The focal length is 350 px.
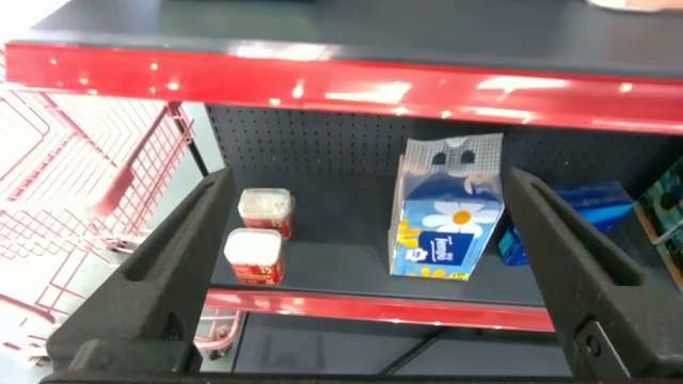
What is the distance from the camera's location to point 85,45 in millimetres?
287

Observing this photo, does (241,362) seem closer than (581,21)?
No

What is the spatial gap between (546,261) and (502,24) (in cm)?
29.6

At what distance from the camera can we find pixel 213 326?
961 millimetres

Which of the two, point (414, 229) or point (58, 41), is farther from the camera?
point (414, 229)

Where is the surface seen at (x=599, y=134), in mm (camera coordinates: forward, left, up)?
(669, -494, 109)

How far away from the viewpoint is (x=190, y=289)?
0.09 meters

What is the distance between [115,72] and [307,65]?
16.1 cm

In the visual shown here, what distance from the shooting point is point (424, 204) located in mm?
468

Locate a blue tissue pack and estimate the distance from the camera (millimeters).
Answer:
(448, 213), 480 millimeters

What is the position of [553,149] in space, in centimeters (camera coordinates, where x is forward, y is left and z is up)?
(70.4, -42.6, 8.4)

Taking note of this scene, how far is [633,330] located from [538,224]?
0.04m

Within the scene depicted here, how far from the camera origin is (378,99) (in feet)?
0.91

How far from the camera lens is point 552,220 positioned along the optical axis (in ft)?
0.32

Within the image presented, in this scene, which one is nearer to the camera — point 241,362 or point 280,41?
point 280,41

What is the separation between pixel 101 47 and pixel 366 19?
0.23 meters

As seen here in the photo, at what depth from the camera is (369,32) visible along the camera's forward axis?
300 millimetres

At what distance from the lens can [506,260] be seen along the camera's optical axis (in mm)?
628
